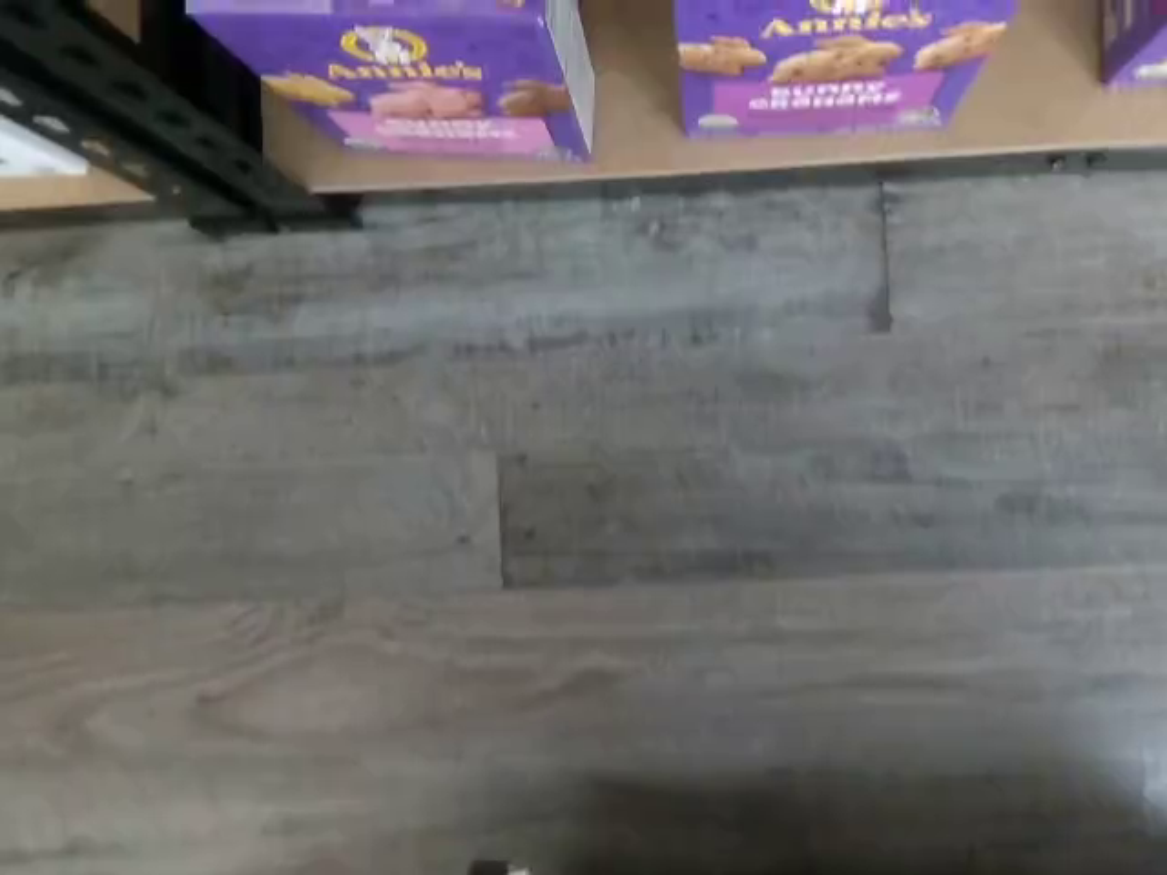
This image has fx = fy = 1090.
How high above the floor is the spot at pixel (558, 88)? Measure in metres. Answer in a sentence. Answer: Relative to the floor, the height of the spot at pixel (558, 88) is 0.193 m.
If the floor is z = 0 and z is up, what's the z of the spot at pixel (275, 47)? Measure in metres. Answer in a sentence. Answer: The spot at pixel (275, 47) is 0.238 m above the floor.
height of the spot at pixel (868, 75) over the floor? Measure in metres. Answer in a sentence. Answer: The spot at pixel (868, 75) is 0.154 m above the floor.
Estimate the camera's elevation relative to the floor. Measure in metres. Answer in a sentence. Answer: The camera is 0.661 m above the floor.
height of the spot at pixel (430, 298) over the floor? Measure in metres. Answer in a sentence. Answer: Relative to the floor, the height of the spot at pixel (430, 298) is 0.000 m.
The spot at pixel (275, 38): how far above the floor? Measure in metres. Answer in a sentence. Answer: The spot at pixel (275, 38) is 0.247 m above the floor.
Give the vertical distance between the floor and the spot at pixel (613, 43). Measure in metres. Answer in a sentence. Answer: The spot at pixel (613, 43) is 0.073 m above the floor.
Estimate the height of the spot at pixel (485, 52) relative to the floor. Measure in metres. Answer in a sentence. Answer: Relative to the floor, the height of the spot at pixel (485, 52) is 0.233 m.
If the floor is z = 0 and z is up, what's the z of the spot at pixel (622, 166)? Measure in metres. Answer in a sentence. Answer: Measured up from the floor, the spot at pixel (622, 166) is at 0.068 m.
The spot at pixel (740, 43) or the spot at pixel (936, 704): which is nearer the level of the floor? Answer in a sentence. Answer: The one that's lower is the spot at pixel (936, 704).
